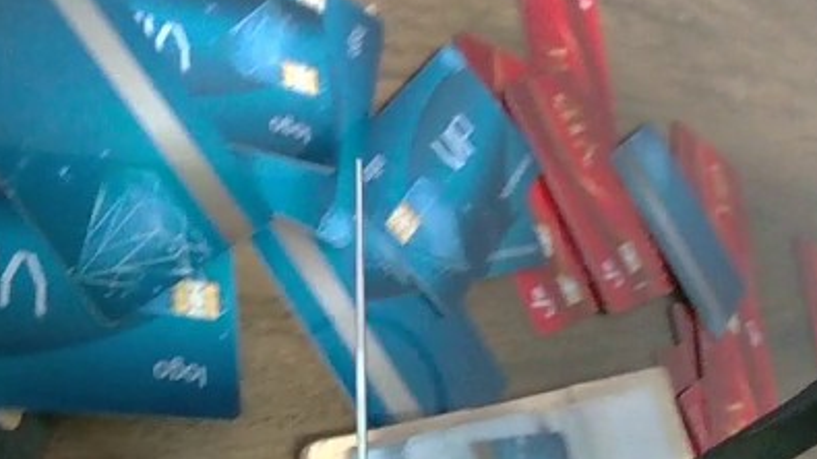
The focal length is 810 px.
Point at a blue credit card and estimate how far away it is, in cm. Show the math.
Pixel: (667, 201)
Endpoints: (629, 134), (733, 318)
Span in the image = sqrt((733 - 629)^2 + (318 - 134)^2) = 211 px
Physical span ≈ 8.8 cm
Distance = focal length * physical span / span in the image = 810 * 8.8 / 211 = 33.8 cm
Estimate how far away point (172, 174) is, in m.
0.18
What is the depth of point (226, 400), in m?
0.17
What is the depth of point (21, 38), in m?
0.17
